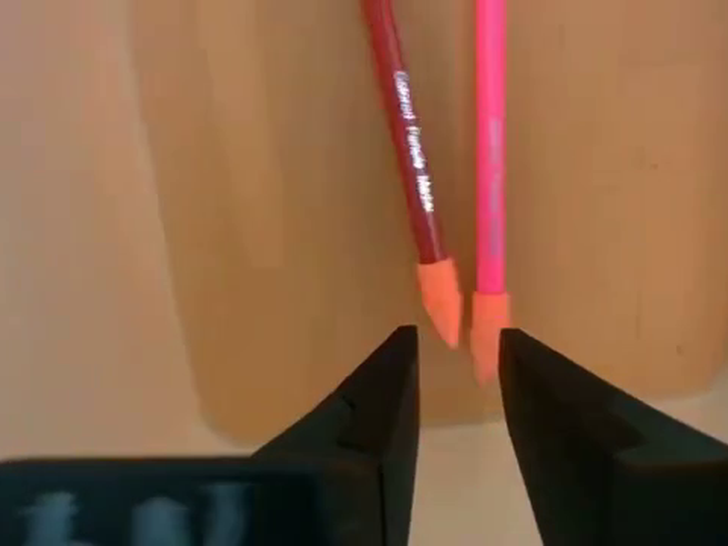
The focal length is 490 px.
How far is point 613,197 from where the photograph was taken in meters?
0.137

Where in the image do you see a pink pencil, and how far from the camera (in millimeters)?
(489, 152), 132 millimeters

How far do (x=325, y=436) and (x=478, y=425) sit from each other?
10.2cm

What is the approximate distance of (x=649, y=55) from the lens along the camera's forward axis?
0.128 m

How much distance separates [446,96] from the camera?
0.427 feet

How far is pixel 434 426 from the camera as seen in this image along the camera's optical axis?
153 mm

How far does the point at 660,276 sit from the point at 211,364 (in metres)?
0.137

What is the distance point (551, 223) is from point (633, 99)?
41 millimetres

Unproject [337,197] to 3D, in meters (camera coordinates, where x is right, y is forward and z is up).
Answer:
(-0.007, 0.137, 0.021)

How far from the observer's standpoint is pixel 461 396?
150 millimetres

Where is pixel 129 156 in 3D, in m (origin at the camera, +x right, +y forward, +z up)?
(-0.061, 0.134, 0.030)

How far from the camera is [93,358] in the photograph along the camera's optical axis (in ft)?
0.480

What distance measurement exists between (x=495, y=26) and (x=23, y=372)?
160 millimetres

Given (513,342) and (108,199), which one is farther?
(108,199)

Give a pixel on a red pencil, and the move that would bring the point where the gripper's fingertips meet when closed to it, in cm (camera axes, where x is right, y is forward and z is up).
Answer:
(408, 137), offset (-0.9, 2.1, 5.3)

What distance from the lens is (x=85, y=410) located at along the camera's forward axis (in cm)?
15.0

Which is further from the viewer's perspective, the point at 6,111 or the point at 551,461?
the point at 6,111

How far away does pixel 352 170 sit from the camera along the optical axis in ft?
0.443
